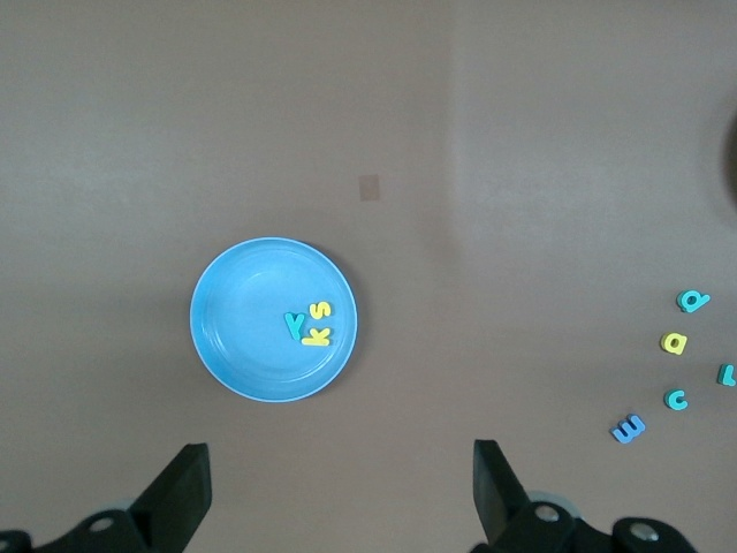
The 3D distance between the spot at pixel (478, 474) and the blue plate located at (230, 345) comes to 45.7 cm.
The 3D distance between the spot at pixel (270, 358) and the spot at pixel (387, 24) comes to 42.2 cm.
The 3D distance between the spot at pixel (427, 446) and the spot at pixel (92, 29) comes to 64.7 cm.
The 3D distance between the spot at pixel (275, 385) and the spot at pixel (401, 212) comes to 26.1 cm.
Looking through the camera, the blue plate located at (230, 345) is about 55.0 cm away.
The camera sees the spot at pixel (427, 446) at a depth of 56.5 cm.
